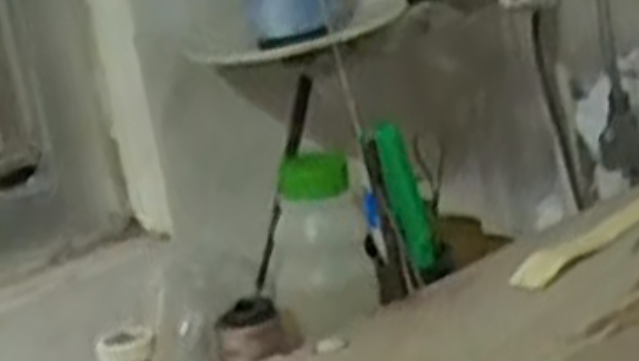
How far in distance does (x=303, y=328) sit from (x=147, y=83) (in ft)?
0.552

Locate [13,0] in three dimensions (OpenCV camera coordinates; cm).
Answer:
(-16.6, -9.7, 73.5)

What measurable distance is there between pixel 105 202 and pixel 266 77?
118 millimetres

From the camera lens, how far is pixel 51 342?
0.699 m

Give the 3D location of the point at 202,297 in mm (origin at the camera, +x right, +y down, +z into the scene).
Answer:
(-65, 65, 745)

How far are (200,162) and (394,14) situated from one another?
15.2 cm

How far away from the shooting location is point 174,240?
2.520 ft

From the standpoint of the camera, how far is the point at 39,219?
75.4 centimetres

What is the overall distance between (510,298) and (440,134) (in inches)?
22.17

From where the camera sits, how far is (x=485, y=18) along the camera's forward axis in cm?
88.8

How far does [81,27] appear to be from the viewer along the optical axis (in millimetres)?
759

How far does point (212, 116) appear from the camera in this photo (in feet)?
2.599

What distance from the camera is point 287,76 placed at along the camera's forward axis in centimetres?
77.3

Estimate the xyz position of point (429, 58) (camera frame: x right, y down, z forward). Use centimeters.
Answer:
(7.4, -8.2, 89.5)

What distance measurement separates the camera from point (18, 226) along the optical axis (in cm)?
75.5

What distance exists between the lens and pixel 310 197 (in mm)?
761

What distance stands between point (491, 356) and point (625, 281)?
0.071 meters

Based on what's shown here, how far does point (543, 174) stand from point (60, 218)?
372mm
